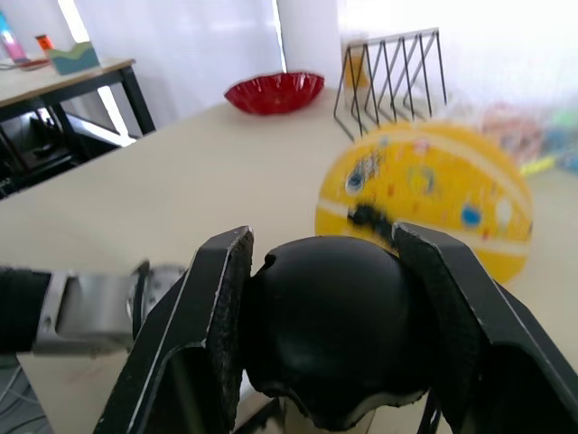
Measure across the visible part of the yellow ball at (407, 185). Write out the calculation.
Actual span ≈ 15.4 cm
Opposite edges: (333, 166), (532, 218)
Span in pixels = sqrt((532 - 333)^2 + (218 - 166)^2) = 206 px
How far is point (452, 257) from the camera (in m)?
0.07
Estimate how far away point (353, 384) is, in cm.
6.3
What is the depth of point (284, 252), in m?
0.09
